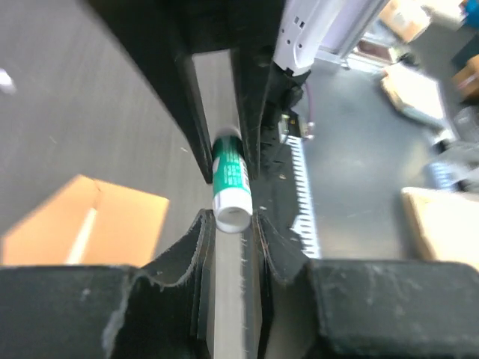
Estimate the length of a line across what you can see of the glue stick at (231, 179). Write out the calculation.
True span ≈ 1.8 cm
Opposite edges: (213, 181), (248, 179)
Span in the image = √((248 − 213)² + (181 − 179)²) = 35 px
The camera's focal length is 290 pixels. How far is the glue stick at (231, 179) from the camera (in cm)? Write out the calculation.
Distance = focal length × true span / span in the image = 290 × 1.8 / 35 = 14.9 cm
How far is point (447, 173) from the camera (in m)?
0.670
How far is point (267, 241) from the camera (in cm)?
10.0
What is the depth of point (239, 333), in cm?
37.4
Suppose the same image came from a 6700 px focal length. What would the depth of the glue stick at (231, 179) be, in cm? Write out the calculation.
Distance = focal length × true span / span in the image = 6700 × 1.8 / 35 = 344.6 cm
